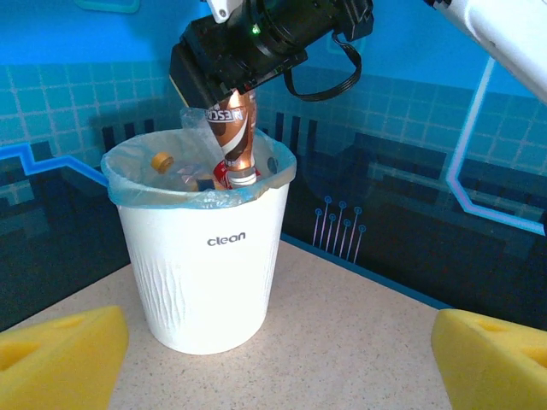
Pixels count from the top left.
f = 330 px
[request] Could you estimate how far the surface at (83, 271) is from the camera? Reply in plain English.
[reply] That's 630 mm.
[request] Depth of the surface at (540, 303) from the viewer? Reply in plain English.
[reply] Looks like 579 mm.
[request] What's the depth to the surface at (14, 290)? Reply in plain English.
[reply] I'd say 538 mm.
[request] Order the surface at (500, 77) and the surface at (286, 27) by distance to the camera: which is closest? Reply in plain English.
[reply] Closer: the surface at (286, 27)
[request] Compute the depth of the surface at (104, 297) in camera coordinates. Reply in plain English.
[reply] It's roughly 620 mm from the lens.
